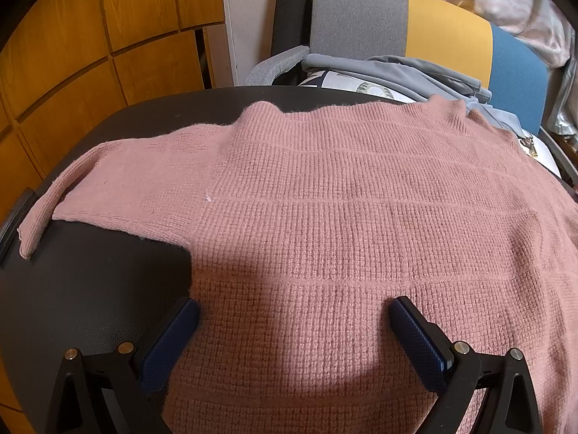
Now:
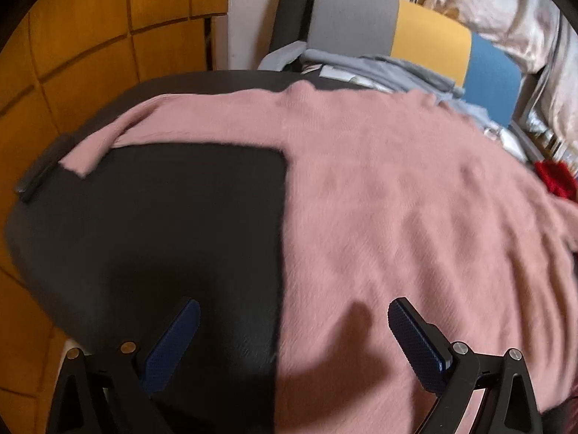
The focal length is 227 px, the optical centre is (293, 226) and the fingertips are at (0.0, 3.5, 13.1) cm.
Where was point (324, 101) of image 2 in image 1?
[294, 131]
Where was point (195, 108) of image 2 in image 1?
[127, 162]
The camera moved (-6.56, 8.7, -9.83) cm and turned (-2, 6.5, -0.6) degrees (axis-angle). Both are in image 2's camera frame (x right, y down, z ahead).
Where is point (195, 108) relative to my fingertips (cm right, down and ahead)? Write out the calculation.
Match in image 1: (127, 162)
Lens distortion: too large to triangulate
Depth ≈ 25.5 cm
Right of the camera ≈ -13.2 cm
Down from the camera ≈ -15.9 cm
From the fingertips = (right, down, depth) - fingertips = (-13.2, -15.9, 25.5) - (0.0, 3.5, 13.1) = (-13.2, -19.4, 12.4) cm
Between the fingers? no
